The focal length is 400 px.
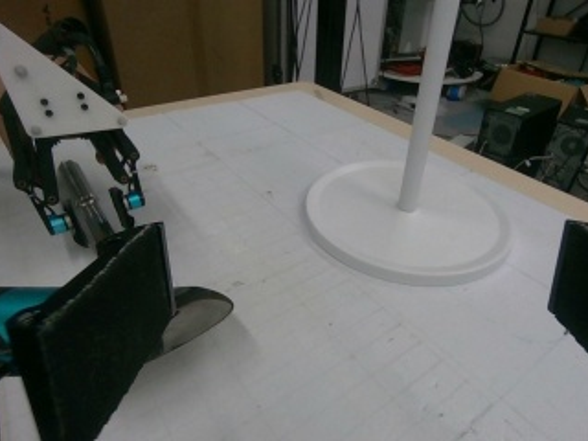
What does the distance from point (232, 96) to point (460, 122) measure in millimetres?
2308

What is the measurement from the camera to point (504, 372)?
0.25 m

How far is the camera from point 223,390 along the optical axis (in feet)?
0.81

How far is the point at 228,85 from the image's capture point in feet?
6.66

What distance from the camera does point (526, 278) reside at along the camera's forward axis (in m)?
0.33

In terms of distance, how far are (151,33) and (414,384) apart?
5.842 feet

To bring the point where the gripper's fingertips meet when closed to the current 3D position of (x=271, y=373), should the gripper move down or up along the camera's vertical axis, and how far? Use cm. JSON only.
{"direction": "down", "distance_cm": 9.2}

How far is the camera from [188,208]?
0.42 metres

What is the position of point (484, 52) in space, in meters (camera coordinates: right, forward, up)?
(1.656, 3.365, 1.464)

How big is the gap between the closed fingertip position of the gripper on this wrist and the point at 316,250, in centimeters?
25.1

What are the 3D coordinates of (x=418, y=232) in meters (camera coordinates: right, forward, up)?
(0.116, 0.366, -0.011)

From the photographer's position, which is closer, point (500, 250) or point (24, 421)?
point (24, 421)

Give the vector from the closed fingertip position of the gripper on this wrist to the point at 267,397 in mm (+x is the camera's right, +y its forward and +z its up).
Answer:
(-31, 131, -101)

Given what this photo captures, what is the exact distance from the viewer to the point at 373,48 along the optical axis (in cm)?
267.7

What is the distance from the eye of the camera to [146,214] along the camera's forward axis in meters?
0.41

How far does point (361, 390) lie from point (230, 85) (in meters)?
1.99

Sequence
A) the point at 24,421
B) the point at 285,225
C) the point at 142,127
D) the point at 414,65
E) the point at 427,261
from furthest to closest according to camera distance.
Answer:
the point at 414,65, the point at 142,127, the point at 285,225, the point at 427,261, the point at 24,421

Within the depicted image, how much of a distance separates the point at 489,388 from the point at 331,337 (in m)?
0.11

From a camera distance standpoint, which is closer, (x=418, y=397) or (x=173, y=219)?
(x=418, y=397)

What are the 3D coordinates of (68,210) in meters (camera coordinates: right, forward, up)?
(-0.196, 0.360, 0.009)

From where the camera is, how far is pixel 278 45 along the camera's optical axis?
2.06m

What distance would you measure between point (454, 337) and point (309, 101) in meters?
0.53

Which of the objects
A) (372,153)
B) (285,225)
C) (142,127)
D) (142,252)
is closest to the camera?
(142,252)

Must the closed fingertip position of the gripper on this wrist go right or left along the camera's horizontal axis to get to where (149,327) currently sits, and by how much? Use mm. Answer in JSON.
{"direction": "left", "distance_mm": 44}

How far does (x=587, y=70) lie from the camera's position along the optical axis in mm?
2915

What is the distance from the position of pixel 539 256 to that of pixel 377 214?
0.503 feet

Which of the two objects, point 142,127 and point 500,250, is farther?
point 142,127
